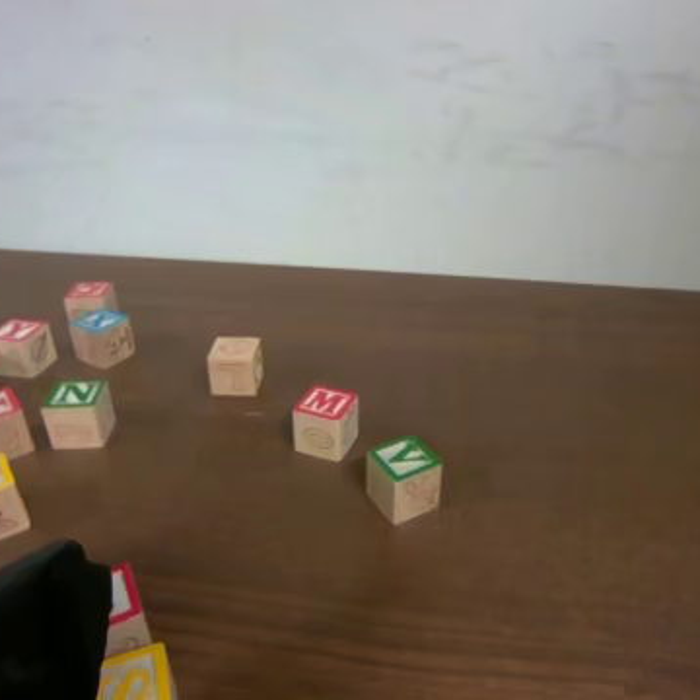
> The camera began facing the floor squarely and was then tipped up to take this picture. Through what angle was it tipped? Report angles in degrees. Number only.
60
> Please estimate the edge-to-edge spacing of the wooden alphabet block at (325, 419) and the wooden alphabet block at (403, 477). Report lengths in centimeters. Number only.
3.2
